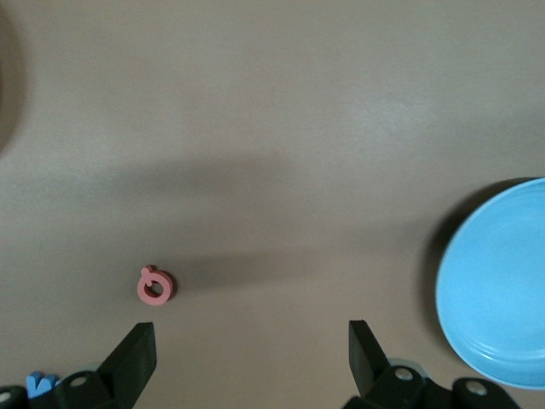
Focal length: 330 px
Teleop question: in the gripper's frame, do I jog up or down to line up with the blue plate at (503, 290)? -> down
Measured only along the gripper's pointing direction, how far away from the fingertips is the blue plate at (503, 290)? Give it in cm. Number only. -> 14.1
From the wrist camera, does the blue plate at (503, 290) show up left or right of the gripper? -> right
